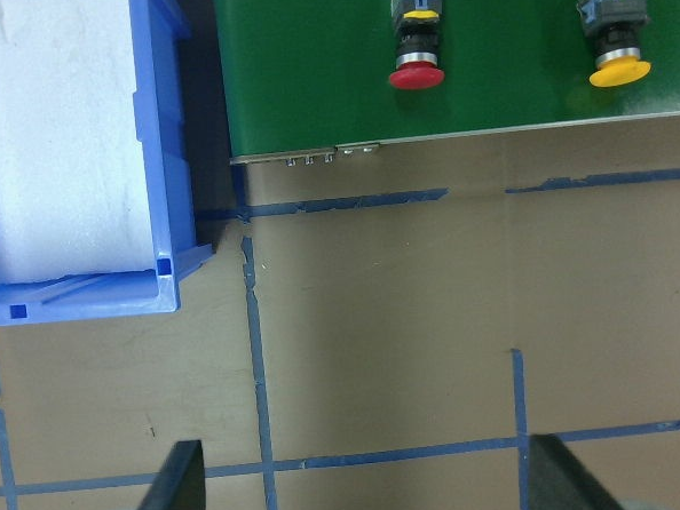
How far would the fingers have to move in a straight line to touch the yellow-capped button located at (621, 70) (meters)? 0.349 m
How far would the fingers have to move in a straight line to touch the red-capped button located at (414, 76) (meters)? 0.292 m
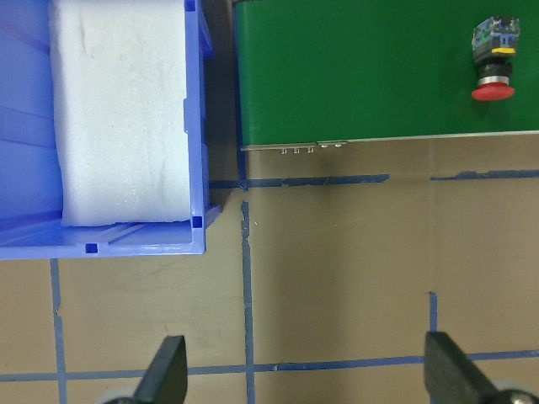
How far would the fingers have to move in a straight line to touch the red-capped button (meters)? 0.360 m
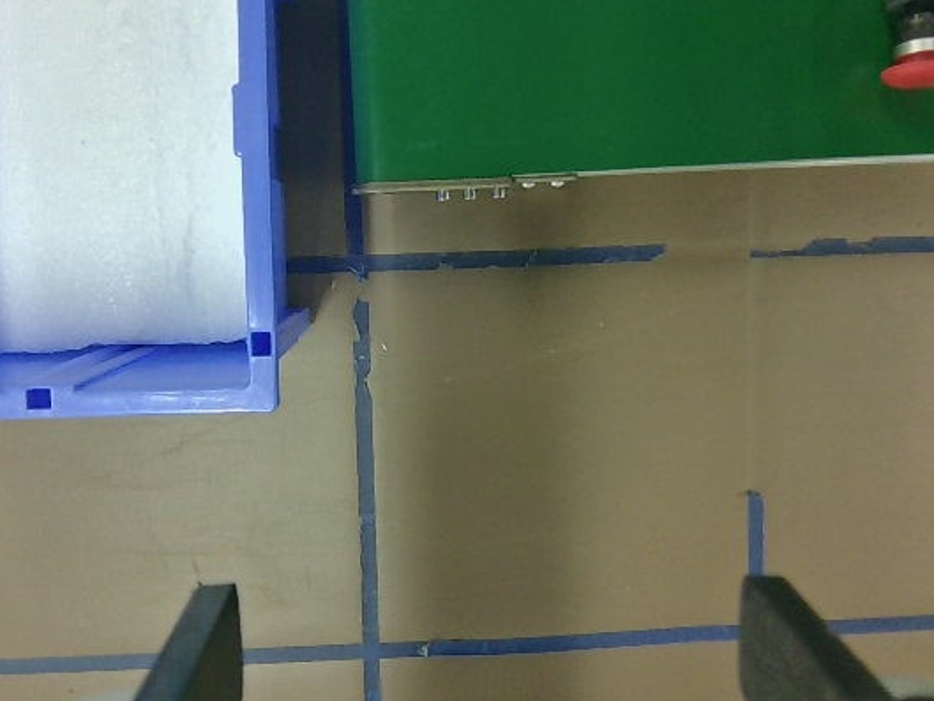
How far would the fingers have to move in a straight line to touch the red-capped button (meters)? 0.373 m
